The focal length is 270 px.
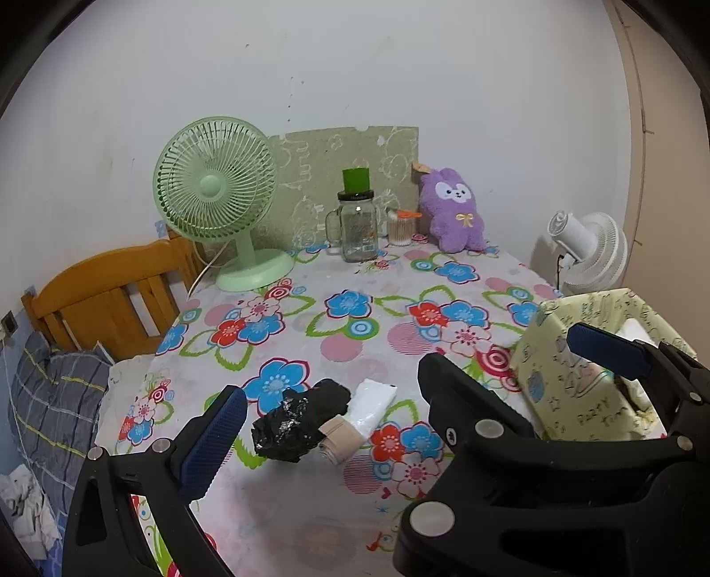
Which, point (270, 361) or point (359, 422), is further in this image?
point (270, 361)

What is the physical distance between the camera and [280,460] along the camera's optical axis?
210 mm

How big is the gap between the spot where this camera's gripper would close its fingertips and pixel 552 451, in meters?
0.098

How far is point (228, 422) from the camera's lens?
3.57 inches

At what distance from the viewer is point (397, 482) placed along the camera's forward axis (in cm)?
19.1

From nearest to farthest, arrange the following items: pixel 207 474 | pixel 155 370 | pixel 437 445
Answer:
1. pixel 207 474
2. pixel 437 445
3. pixel 155 370

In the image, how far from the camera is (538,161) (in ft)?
2.025

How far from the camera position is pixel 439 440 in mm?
221

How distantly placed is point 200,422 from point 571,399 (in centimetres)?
24.8

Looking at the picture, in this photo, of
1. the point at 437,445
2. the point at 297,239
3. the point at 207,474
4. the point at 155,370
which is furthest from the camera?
the point at 297,239

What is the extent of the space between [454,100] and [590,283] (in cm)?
62.7

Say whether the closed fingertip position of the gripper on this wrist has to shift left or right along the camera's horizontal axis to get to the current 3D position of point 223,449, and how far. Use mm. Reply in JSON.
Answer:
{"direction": "left", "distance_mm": 49}

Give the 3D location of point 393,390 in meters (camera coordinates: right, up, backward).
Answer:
(0.035, -0.078, -0.255)

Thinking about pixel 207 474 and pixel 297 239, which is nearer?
pixel 207 474

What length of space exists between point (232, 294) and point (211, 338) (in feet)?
0.442

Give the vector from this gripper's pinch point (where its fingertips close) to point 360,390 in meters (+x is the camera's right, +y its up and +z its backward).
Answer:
(0.003, -0.043, -0.126)

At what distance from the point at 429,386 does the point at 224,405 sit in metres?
0.076

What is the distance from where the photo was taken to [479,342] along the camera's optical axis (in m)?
0.324

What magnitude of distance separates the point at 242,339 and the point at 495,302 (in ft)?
1.270

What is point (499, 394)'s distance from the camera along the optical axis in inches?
9.94

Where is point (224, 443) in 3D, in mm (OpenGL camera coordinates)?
(-50, -50, -84)

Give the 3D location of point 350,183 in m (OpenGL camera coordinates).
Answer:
(-0.013, 0.239, -0.478)

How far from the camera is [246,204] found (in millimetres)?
383

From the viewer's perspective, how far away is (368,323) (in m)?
0.378

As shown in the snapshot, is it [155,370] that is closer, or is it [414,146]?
[155,370]

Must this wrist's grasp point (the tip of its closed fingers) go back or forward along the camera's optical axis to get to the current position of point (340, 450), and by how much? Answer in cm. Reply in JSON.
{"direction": "forward", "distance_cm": 7.4}

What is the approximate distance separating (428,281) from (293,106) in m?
0.484
